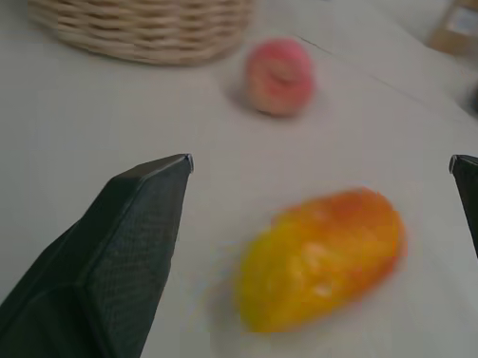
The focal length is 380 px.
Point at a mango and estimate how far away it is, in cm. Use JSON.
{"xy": [320, 260], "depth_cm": 17.9}
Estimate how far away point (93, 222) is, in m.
0.06
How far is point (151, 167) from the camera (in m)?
0.08
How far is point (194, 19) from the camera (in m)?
0.29
